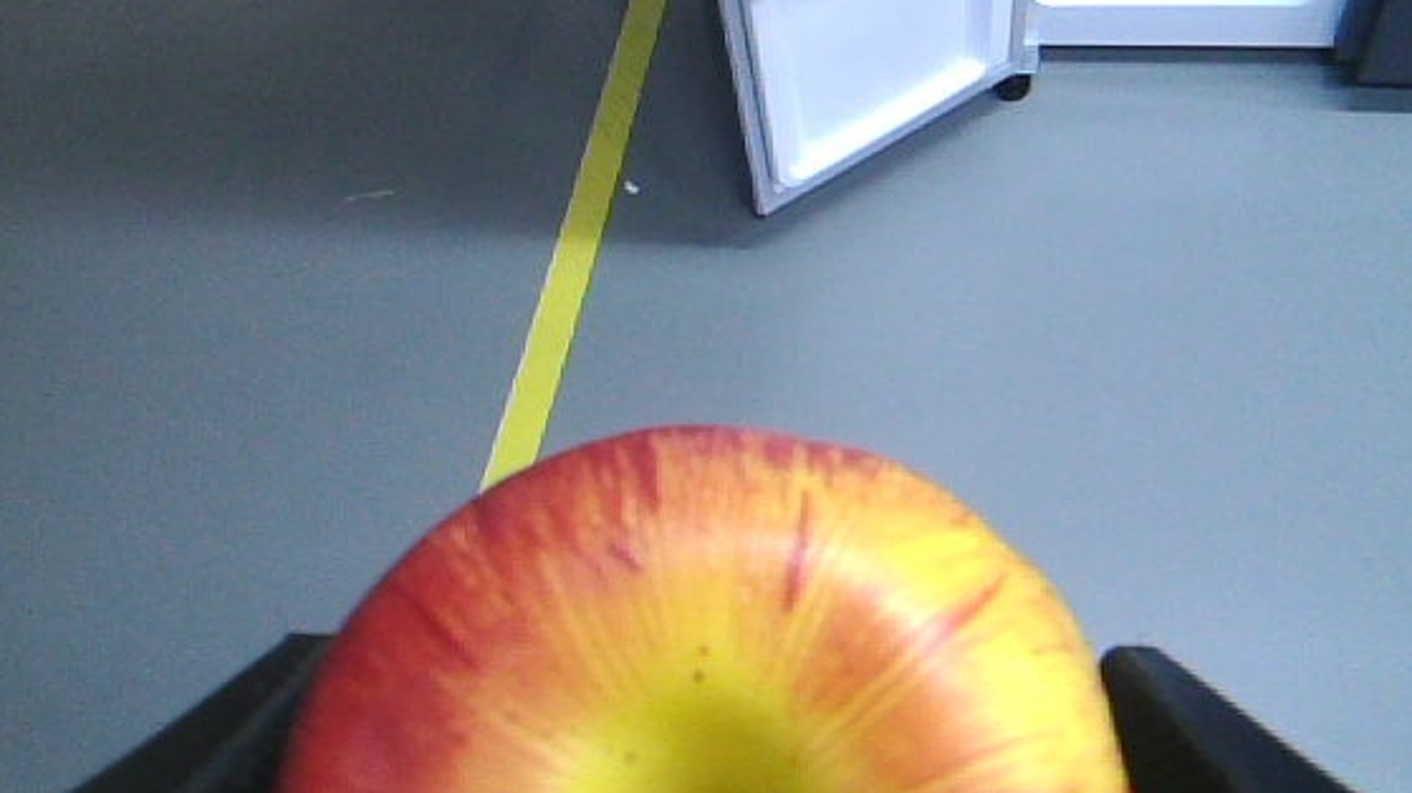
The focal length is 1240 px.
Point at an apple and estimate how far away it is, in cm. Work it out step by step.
Pixel: (708, 751)
Edges: (289, 746), (1115, 746)
Size in pixels = 1115 - 289 = 826 px
True size: about 6.5 cm
Depth = focal length * true size / size in pixels = 1240 * 6.5 / 826 = 9.8 cm
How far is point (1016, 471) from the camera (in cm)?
128.8
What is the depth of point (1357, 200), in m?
1.396
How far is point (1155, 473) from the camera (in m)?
1.262
